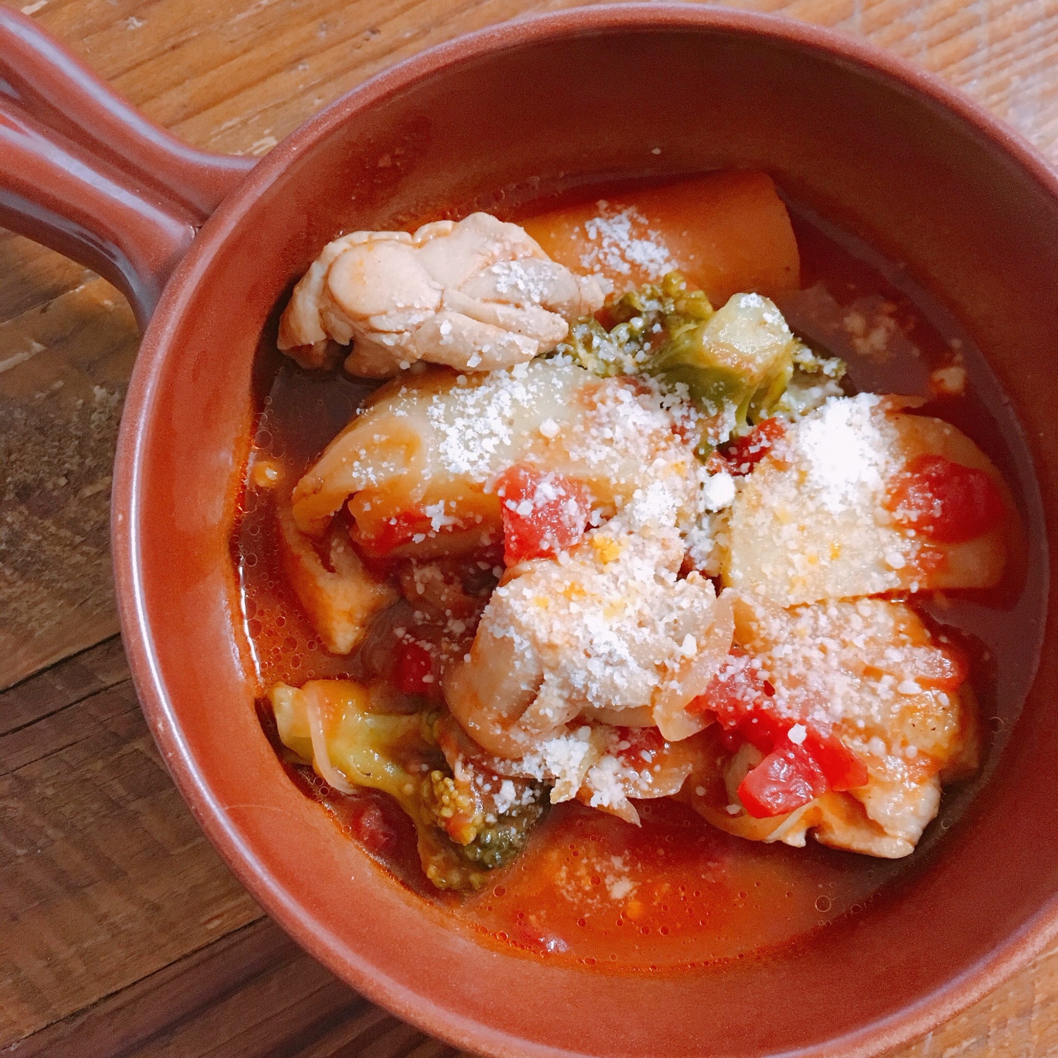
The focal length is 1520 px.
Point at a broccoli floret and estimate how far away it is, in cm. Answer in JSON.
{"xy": [397, 768], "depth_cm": 24.1}
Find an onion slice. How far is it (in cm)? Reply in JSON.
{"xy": [695, 677], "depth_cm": 22.8}
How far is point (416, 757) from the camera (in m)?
0.243
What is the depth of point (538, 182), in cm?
25.1
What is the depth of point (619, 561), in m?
0.227
